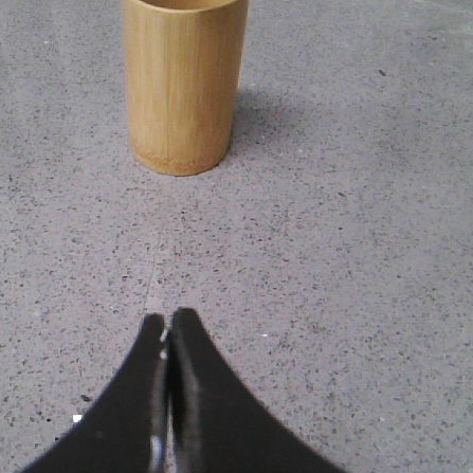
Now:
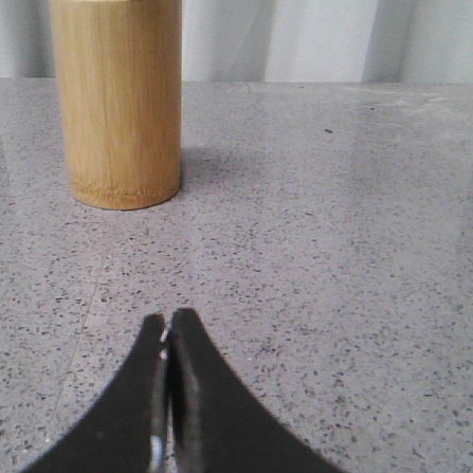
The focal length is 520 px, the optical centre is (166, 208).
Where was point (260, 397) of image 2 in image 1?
[271, 389]
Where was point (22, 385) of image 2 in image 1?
[102, 360]
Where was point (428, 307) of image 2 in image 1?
[419, 314]
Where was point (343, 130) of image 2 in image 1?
[397, 73]
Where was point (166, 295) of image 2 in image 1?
[209, 281]
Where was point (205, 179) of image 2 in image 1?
[252, 138]
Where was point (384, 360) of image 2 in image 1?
[372, 363]
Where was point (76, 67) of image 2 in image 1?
[144, 65]
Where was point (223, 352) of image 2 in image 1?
[250, 344]
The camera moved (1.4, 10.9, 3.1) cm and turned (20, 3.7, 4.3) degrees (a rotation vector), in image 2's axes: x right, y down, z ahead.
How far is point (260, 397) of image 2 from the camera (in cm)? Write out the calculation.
In image 1: (271, 389)
Lens distortion: small
With the camera's turn undone = (271, 389) rotated by (-20, -3.7, -4.3) degrees = (278, 617)
Parallax in y = 617 - 397 = 220 px
Pixels from centre = 617 - 208 = 409 px
Depth = (focal length * move down - pixels from centre * move ahead) / parallax = (520 * 10.9 - 409 * 3.1) / 220 = (5668 - 1267.9) / 220 = 4400.1 / 220 = 20.0 cm
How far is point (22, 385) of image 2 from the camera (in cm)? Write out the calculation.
In image 1: (102, 360)
Lens distortion: small
With the camera's turn undone = (102, 360) rotated by (-20, -3.7, -4.3) degrees = (73, 600)
Parallax in y = 600 - 385 = 215 px
Pixels from centre = 600 - 208 = 392 px
Depth = (focal length * move down - pixels from centre * move ahead) / parallax = (520 * 10.9 - 392 * 3.1) / 215 = (5668 - 1215.2) / 215 = 4452.8 / 215 = 20.7 cm
